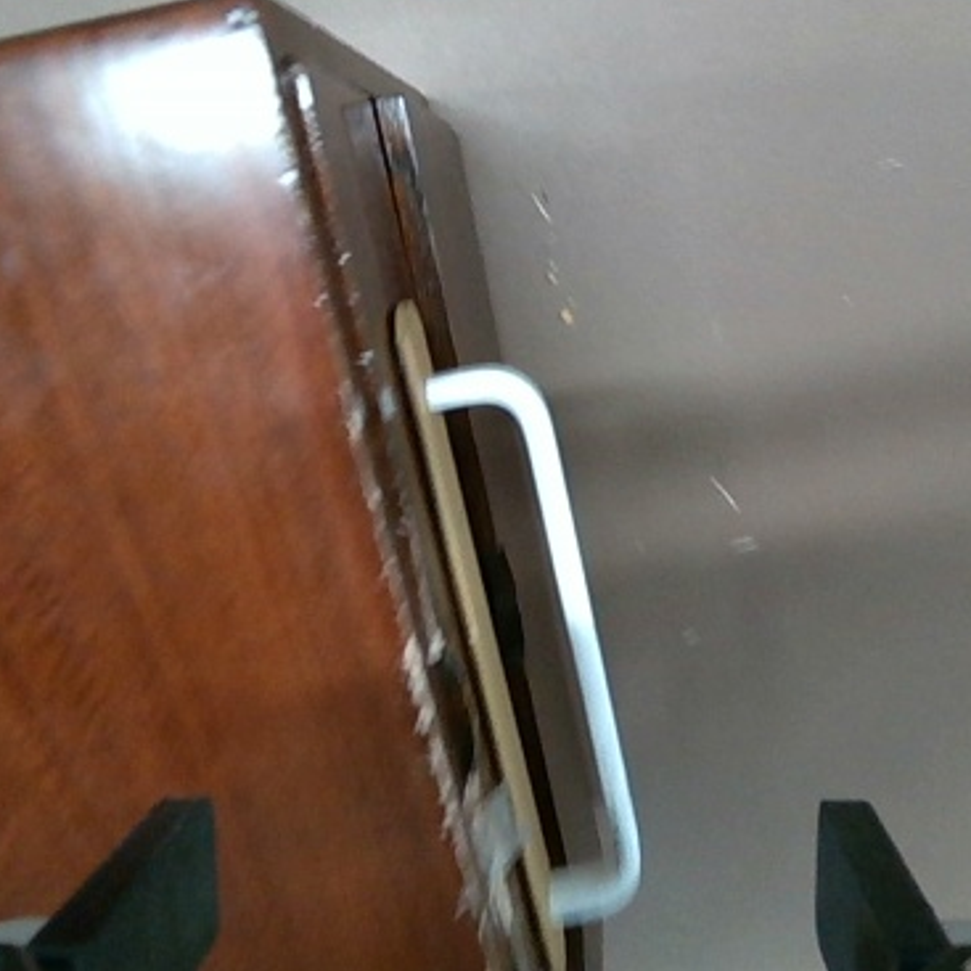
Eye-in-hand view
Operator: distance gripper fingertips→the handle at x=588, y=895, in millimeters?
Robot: The fingertips are 154 mm from the handle at x=588, y=895.
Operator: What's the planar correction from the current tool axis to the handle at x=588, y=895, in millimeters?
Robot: In gripper coordinates, pointing the fingers straight at the handle at x=588, y=895 calls for a shift of 12 mm to the right and 84 mm down.
